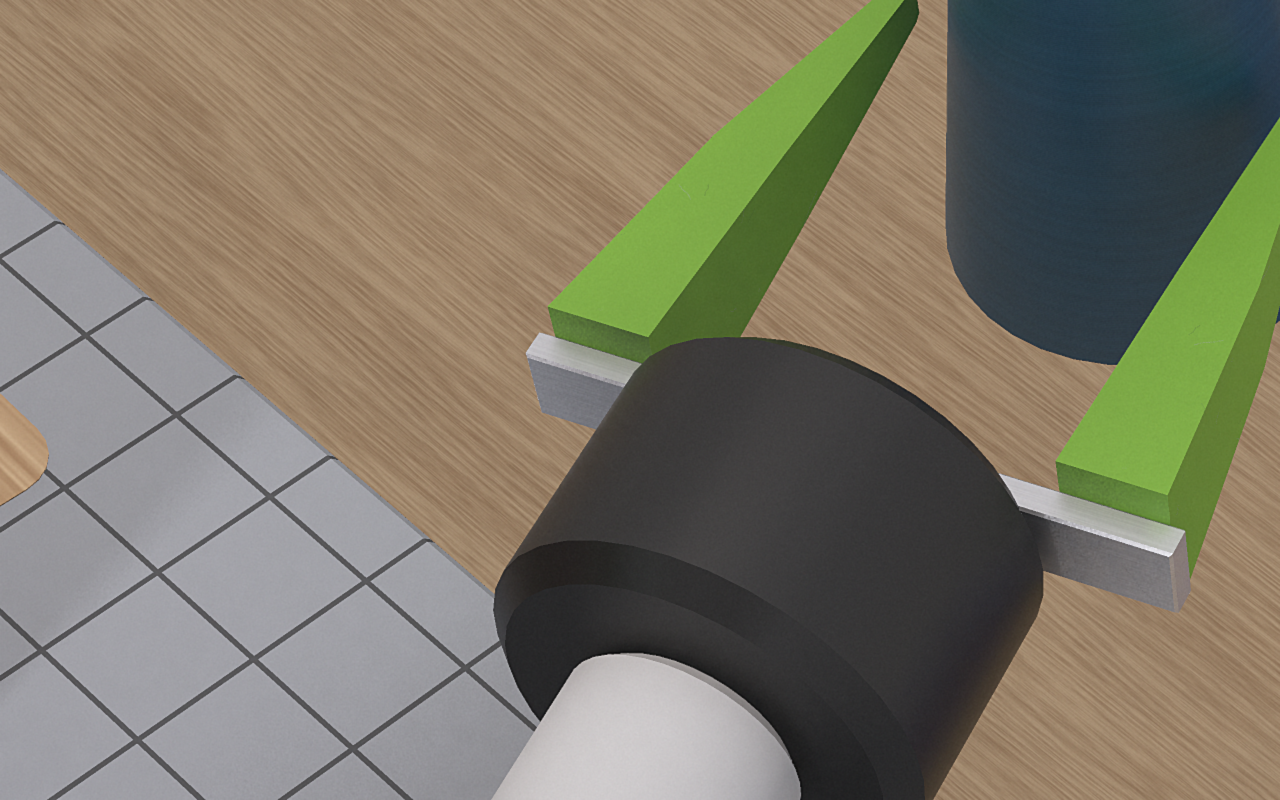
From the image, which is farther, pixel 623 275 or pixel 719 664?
pixel 623 275

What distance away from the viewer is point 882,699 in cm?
68.7

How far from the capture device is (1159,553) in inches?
28.03

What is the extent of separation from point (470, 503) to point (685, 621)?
3.377ft

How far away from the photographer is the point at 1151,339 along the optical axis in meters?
0.735

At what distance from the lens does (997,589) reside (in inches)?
27.93

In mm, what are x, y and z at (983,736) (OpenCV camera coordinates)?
(129, 127, 1650)

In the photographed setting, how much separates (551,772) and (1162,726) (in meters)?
0.995

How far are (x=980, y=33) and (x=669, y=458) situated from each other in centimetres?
12.4

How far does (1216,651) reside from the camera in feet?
5.517

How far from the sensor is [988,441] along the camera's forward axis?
1.747 metres

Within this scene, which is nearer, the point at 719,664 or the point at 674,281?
the point at 719,664

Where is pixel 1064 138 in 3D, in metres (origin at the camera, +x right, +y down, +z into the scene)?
(0.076, -0.047, 0.783)

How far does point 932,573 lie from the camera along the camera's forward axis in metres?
0.697

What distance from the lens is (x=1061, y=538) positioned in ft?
2.370

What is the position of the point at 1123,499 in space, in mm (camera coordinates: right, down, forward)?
(79, 16, 716)

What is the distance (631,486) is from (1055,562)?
0.254 feet

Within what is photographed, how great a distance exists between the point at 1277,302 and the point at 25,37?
1183 millimetres

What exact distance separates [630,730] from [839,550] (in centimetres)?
4.3

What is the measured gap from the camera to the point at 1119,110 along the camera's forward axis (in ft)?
2.543
